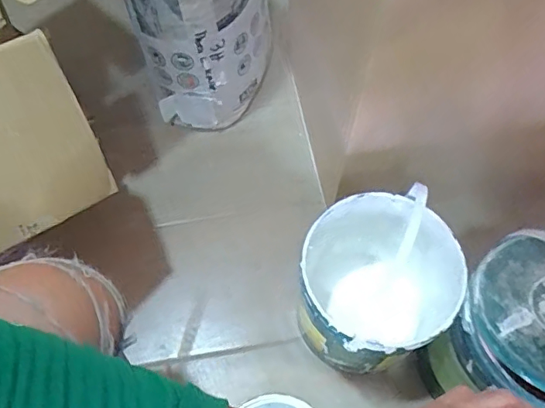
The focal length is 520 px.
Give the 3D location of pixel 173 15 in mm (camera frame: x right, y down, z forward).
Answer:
(-128, -242, 663)

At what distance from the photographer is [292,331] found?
71.9cm

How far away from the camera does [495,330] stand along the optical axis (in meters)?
0.474

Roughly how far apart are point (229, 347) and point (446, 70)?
1.467 feet

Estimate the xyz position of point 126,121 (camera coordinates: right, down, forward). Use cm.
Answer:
(-24.2, -13.7, 85.2)

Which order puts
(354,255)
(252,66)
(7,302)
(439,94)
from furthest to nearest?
(252,66), (354,255), (439,94), (7,302)

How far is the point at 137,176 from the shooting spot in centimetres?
83.9

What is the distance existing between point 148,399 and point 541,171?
664mm

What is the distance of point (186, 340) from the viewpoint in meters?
0.707

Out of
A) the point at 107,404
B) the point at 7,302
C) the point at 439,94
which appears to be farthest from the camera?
the point at 439,94

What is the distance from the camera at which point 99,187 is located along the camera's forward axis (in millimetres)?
525

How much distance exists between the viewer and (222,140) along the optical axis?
33.90 inches

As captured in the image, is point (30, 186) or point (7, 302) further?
point (30, 186)

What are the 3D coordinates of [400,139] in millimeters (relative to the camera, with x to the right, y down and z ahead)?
(157, -79, 641)

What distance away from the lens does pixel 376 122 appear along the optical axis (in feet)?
1.946

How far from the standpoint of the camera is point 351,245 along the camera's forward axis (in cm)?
69.0

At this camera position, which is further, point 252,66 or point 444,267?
point 252,66

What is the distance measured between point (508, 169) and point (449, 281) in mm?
237

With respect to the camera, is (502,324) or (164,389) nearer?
(164,389)

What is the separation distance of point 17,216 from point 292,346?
0.399m

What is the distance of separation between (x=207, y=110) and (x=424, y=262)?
405 mm

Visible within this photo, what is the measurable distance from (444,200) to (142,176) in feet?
1.546

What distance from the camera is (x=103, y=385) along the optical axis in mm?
291
